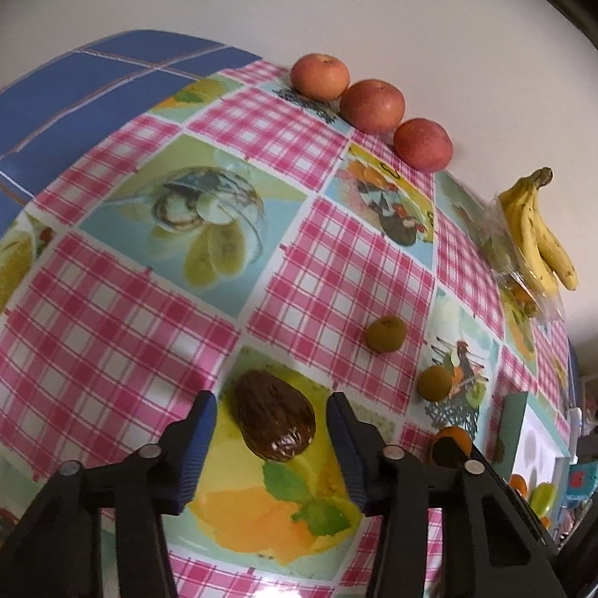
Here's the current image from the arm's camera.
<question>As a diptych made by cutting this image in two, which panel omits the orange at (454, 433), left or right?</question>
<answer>left</answer>
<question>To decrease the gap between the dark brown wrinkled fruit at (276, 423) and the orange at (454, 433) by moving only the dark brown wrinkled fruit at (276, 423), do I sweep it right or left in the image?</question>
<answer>right</answer>
